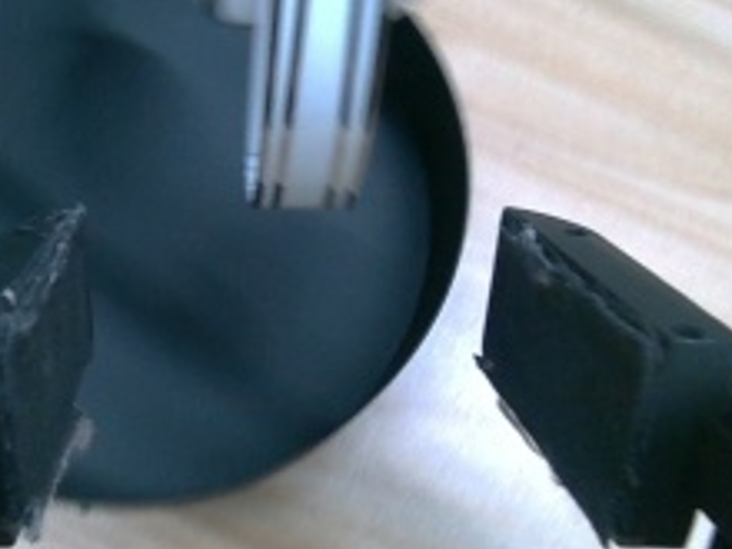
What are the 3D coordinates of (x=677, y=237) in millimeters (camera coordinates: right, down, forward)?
(80, -10, 206)

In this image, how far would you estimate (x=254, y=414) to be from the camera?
0.546ft

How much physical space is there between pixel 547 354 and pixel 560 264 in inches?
0.43

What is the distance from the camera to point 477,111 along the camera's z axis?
0.21m

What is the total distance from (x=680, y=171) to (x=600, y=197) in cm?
2.5

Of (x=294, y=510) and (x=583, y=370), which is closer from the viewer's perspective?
(x=583, y=370)

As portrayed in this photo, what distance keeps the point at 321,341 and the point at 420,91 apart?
6.8 cm

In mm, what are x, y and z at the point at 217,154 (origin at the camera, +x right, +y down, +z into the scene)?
(-39, -32, 187)

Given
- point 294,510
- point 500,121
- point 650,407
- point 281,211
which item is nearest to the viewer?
point 650,407

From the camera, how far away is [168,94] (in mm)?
191

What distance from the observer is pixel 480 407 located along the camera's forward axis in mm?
179

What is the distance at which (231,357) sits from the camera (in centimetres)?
17.0

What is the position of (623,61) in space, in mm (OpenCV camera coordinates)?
(74, -63, 226)

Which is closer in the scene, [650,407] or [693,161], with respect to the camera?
[650,407]

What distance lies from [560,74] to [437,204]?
0.06 metres

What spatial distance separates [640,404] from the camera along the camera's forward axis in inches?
3.04

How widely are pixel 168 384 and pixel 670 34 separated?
7.09 inches

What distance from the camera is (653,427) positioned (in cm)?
7.7

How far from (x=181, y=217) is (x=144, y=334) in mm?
32

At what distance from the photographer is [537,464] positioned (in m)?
0.18

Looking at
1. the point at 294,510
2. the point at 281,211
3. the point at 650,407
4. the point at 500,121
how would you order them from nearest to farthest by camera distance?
1. the point at 650,407
2. the point at 294,510
3. the point at 281,211
4. the point at 500,121

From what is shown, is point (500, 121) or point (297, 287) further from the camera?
point (500, 121)

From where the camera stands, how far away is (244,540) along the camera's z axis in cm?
15.8
